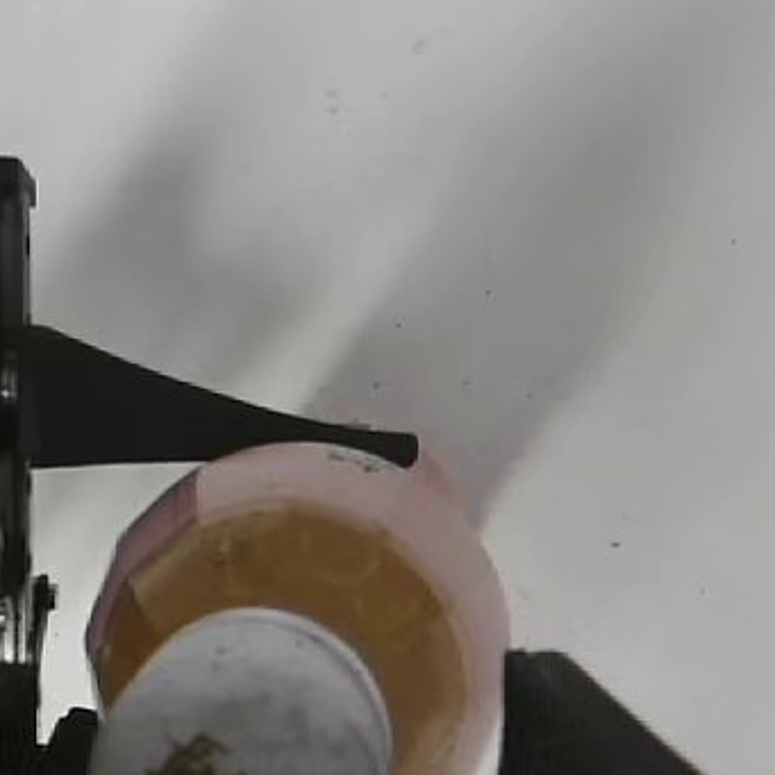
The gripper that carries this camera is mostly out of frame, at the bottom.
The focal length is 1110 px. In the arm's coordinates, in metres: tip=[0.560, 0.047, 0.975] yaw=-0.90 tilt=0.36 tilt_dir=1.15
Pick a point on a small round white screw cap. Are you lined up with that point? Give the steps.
Small round white screw cap: pixel (239, 773)
Where the gripper would land: (272, 738)
Error right in the picture ≈ 0.000 m
Error up in the picture ≈ 0.003 m
Picture right, in the arm's axes = (cos(yaw), sin(yaw)) = (cos(-0.90), sin(-0.90)) = (0.622, -0.783)
Picture up, in the arm's axes = (-sin(yaw), cos(yaw)) = (0.783, 0.622)
Move = error right × picture right + error up × picture up = 0.000 × (0.622, -0.783) + 0.003 × (0.783, 0.622) = (0.002, 0.002) m
New position = tip + move = (0.560, 0.047) + (0.002, 0.002) = (0.562, 0.049) m
Length of the move = √(0.002² + 0.002²) = 0.003 m
Lined up (within 0.02 m)? 0.003 < 0.02, so yes
